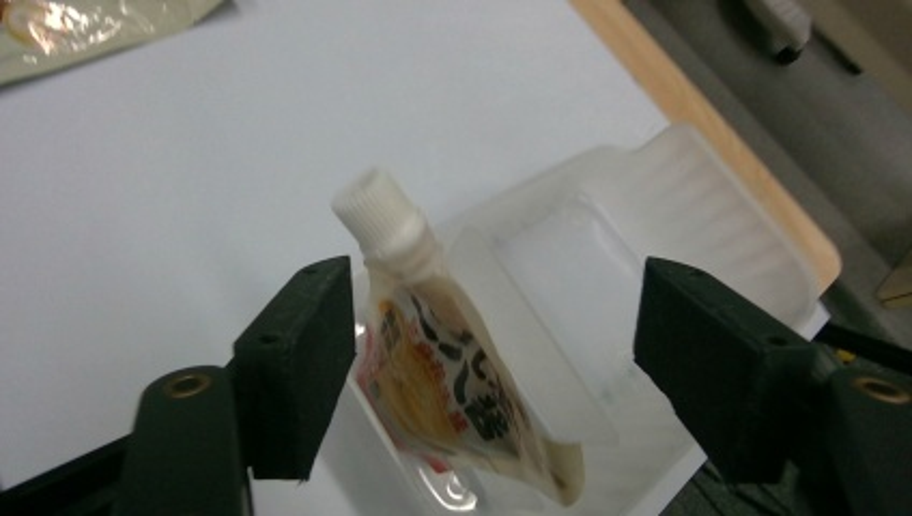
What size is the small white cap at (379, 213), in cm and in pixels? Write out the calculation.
Actual size ≈ 2.1 cm
Opposite edges: (357, 181), (405, 252)
Size in pixels = √((405 − 357)² + (252 − 181)²) = 86 px
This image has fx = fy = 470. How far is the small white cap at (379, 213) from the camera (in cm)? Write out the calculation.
Distance = focal length × actual size / size in pixels = 470 × 2.1 / 86 = 11.5 cm
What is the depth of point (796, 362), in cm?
6.5
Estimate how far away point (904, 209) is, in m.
1.408
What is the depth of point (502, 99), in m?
0.357
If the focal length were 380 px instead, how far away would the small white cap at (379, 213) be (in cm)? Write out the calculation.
Distance = focal length × actual size / size in pixels = 380 × 2.1 / 86 = 9.3 cm
